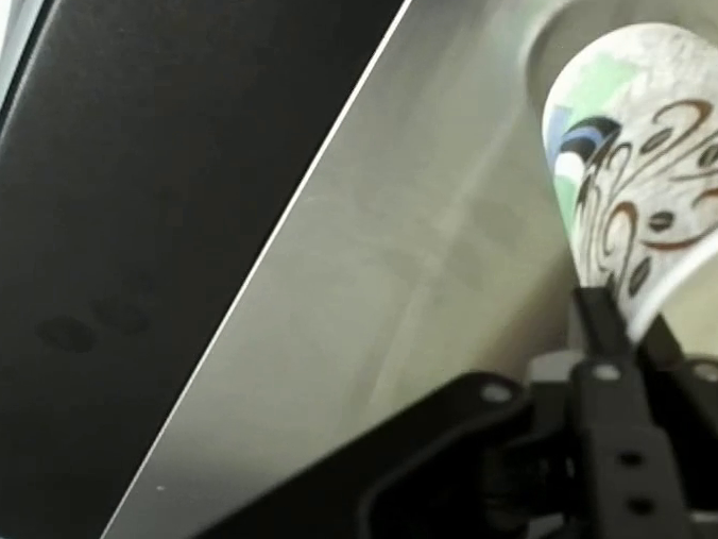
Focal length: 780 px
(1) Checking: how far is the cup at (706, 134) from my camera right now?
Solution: 153 millimeters.
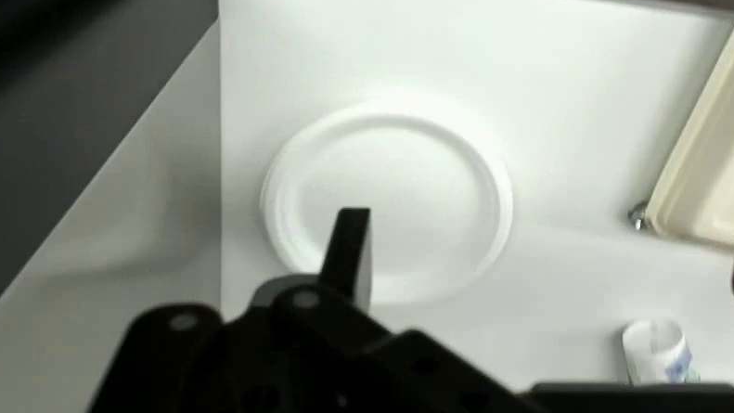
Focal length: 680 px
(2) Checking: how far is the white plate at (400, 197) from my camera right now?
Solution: 615 millimeters.
